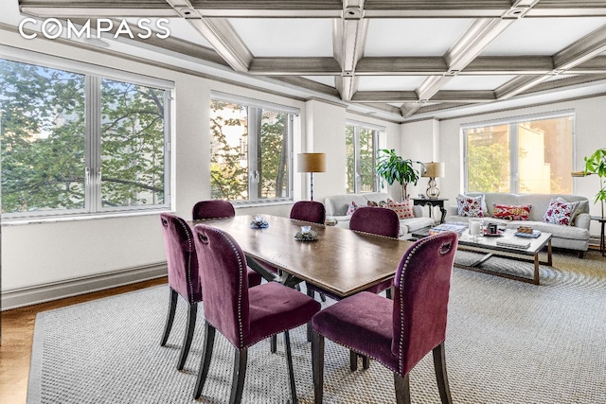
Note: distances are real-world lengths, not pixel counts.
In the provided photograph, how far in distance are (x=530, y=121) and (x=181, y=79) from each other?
590 cm

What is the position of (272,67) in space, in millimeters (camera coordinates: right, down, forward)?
(-373, -1628, 3889)

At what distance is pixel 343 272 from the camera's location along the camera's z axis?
1.54 m

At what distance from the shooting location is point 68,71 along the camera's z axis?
3193 millimetres

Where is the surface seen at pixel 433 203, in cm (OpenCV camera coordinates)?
(241, 4, 594)

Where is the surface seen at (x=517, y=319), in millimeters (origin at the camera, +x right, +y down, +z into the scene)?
(1777, 973, 2662)

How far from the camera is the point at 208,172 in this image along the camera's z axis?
4.20m

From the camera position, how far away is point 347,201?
5352mm

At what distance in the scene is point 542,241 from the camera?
3668 mm

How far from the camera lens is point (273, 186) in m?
5.14

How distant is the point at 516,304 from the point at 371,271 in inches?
87.8

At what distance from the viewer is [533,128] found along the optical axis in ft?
19.0

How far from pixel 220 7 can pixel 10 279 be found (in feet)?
9.77

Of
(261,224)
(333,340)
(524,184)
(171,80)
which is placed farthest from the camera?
(524,184)

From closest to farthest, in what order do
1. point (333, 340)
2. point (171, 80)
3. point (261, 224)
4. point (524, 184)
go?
1. point (333, 340)
2. point (261, 224)
3. point (171, 80)
4. point (524, 184)

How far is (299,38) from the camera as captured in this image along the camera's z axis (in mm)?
3369

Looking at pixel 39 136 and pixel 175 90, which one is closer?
pixel 39 136

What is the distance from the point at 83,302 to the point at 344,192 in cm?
412

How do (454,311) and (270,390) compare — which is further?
(454,311)

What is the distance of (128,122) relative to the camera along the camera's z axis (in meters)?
3.63

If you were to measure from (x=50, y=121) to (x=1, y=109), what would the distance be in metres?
0.36

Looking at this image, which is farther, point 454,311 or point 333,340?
point 454,311

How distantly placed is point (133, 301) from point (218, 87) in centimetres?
280
